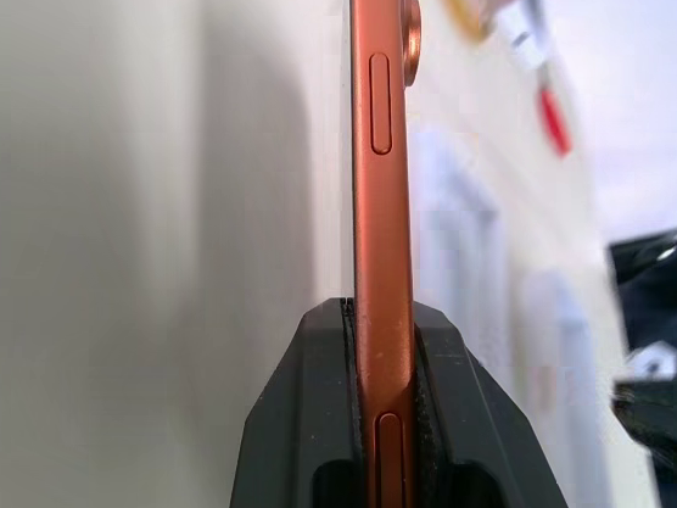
- Give me the depth of pixel x=630, y=417. Roughly is fine.
- 13 cm
- What is the distance between the camera and pixel x=178, y=166? Roughly is fine.
- 13 cm
- Judging by depth only, is pixel x=194, y=77 nearer to the viewer than the phone at x=381, y=158? Yes or no?
- no
